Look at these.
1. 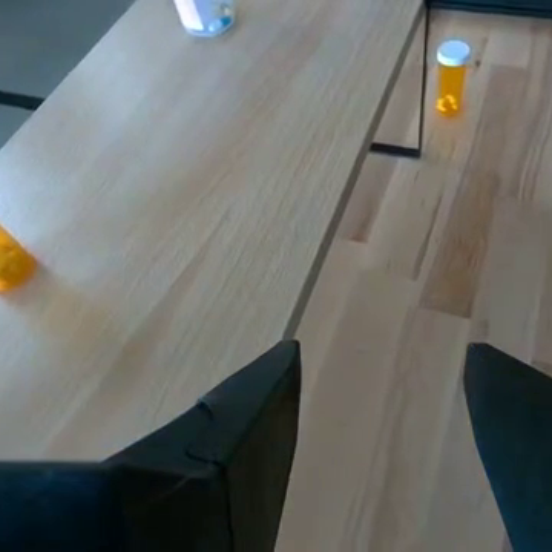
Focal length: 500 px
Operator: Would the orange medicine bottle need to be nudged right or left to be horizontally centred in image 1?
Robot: left
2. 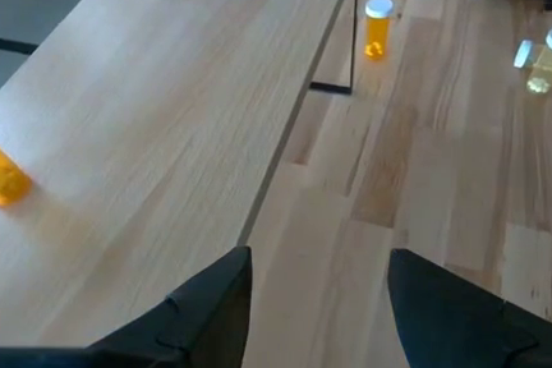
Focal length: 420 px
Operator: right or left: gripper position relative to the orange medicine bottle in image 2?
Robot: left
